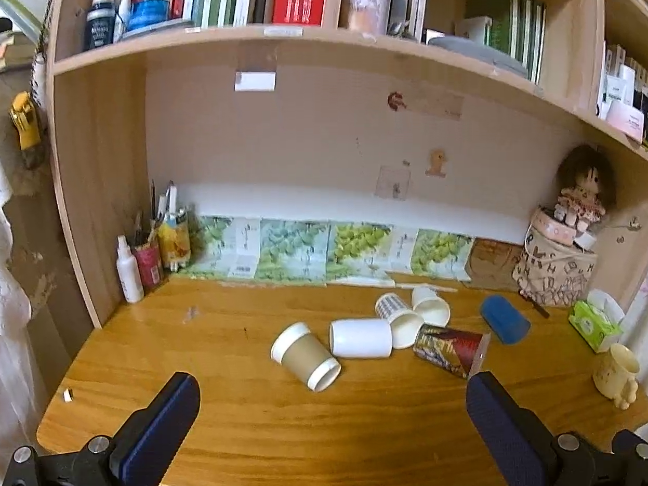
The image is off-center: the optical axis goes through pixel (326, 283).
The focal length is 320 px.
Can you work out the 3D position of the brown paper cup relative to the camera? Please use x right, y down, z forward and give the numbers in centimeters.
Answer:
(-3.2, 9.8, 42.6)
